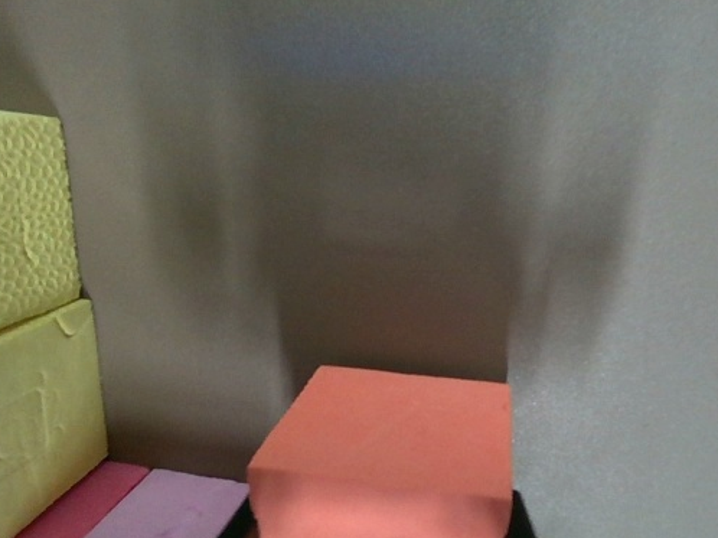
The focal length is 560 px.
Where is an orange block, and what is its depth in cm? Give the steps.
Position in the image: (382, 475)
Endpoints: (255, 514), (508, 514)
Span in pixels = 508 - 255 = 253 px
True span ≈ 6.0 cm
Distance from the camera = focal length · true span / span in pixels = 560 · 6.0 / 253 = 13.3 cm
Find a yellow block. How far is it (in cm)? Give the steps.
Position in the image: (18, 273)
Endpoints: (18, 114), (18, 322)
Span in pixels = 322 - 114 = 208 px
True span ≈ 6.0 cm
Distance from the camera = focal length · true span / span in pixels = 560 · 6.0 / 208 = 16.2 cm
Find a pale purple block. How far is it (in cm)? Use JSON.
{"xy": [178, 509], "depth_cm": 19.5}
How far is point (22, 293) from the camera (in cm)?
16.6
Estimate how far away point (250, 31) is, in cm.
15.7
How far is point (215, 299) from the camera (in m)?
0.19
